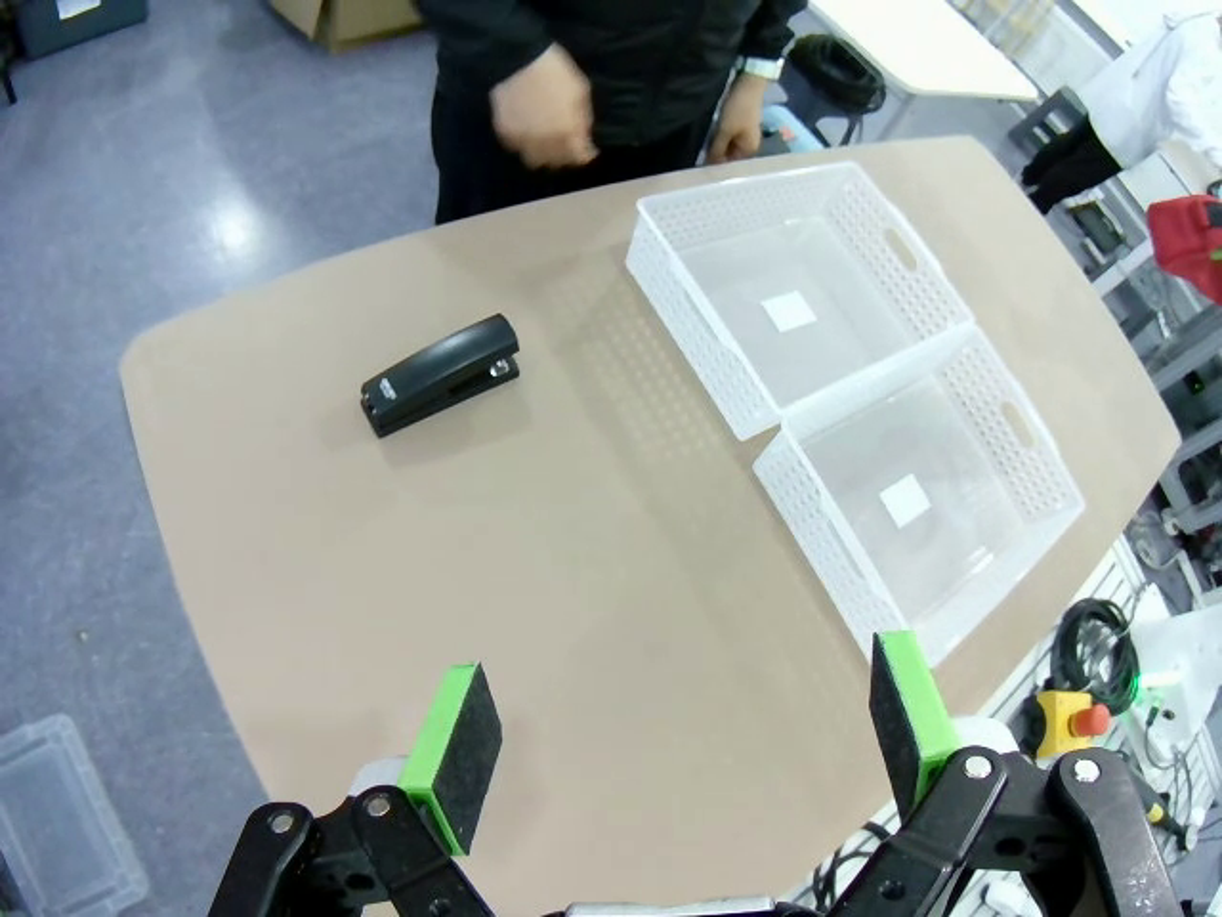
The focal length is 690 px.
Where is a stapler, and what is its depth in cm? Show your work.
Location: (442, 373)
Opposite edges: (363, 411), (516, 340)
Apparent size = √((516 - 363)² + (411 - 340)²) = 169 px
Physical size ≈ 11.7 cm
Distance = focal length × physical size / apparent size = 690 × 11.7 / 169 = 47.8 cm
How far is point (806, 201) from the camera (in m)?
0.671
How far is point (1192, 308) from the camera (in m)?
2.732
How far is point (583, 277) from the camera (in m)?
0.583
